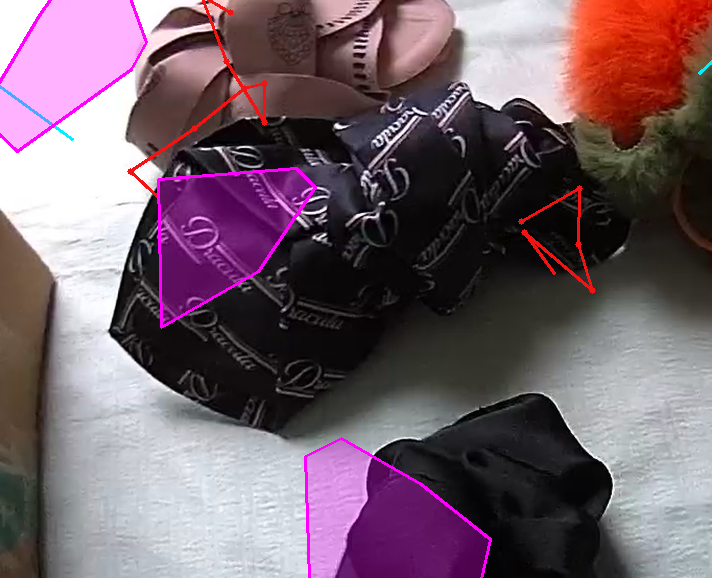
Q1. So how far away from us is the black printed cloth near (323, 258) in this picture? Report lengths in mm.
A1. 128 millimetres.

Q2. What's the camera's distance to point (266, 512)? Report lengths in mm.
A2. 129 millimetres.

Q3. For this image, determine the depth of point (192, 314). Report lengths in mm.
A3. 138 millimetres.

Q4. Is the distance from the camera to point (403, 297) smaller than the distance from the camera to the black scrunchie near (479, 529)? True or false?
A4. False.

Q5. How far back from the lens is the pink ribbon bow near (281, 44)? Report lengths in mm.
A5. 181 millimetres.

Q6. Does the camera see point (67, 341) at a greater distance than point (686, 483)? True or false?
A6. True.

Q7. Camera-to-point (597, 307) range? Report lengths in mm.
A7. 137 millimetres.

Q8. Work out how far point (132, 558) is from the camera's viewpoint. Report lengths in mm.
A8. 131 millimetres.

